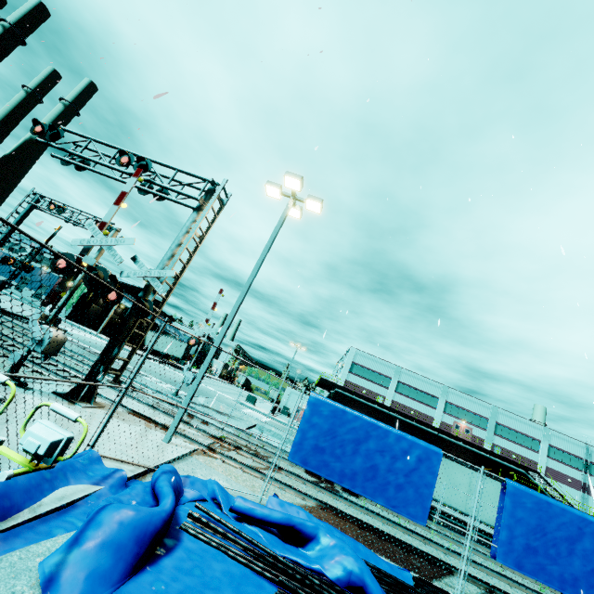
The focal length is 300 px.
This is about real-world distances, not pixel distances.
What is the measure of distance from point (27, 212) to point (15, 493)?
2683cm

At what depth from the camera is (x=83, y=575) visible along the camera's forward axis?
3.24 meters

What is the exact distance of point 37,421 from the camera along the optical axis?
237 cm

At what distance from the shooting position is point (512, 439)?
46375mm

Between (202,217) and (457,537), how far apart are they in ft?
61.6

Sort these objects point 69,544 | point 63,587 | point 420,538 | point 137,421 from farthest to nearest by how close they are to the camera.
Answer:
point 420,538 > point 137,421 > point 69,544 > point 63,587

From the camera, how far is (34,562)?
10.9ft

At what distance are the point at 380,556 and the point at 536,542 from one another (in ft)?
12.8

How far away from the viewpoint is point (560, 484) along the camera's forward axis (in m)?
44.1

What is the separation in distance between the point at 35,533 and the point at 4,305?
30776 millimetres

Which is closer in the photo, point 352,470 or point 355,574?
point 355,574

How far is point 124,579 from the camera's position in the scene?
3541mm

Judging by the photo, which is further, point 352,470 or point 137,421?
point 137,421

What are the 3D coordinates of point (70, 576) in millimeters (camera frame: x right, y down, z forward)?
(-2425, 2990, 3174)

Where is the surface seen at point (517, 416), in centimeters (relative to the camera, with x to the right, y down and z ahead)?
(3518, 1904, 4741)

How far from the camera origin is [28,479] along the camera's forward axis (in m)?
4.12

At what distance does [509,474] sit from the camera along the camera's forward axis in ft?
146

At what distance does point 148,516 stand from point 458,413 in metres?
54.2

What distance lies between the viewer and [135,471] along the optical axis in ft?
20.4

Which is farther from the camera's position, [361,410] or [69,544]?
[361,410]

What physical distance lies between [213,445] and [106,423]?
20.2 ft

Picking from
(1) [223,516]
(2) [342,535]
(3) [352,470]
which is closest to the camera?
(1) [223,516]

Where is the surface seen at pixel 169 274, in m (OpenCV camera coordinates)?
(-4.26, -0.76, 9.91)
